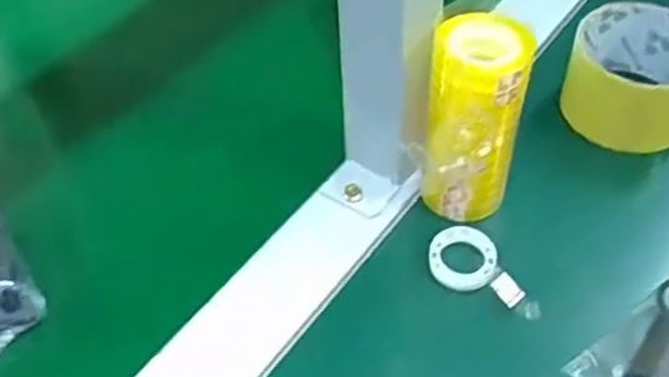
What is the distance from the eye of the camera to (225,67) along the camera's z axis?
57.9cm

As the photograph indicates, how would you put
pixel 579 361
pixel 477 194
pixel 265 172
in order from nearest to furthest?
pixel 579 361 → pixel 477 194 → pixel 265 172

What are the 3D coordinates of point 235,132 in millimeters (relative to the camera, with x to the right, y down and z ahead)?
(-80, -45, 581)

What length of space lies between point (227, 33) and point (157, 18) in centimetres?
6.4

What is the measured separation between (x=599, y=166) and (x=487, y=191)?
150 mm

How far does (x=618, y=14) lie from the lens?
0.456 meters

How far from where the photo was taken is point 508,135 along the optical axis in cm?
38.6

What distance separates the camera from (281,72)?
56.4cm

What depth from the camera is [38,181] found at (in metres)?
0.596

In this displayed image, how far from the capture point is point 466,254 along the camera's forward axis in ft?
1.318

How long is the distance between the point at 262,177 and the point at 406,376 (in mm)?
186

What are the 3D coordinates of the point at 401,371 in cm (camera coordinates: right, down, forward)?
(4.7, 12.9, 51.9)

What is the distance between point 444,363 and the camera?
51.6cm

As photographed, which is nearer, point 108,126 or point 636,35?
point 636,35

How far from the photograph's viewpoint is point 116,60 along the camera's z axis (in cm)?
59.6

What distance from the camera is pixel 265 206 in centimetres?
57.6

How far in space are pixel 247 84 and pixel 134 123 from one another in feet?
0.335

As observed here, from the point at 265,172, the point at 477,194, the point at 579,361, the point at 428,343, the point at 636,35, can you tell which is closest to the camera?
the point at 579,361

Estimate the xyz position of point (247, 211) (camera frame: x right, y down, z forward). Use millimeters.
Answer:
(-69, 18, 580)

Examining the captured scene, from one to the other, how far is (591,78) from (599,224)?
14.3 cm

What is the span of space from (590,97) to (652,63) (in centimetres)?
6.6

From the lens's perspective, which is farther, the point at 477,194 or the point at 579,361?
the point at 477,194

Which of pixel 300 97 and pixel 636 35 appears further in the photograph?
pixel 300 97
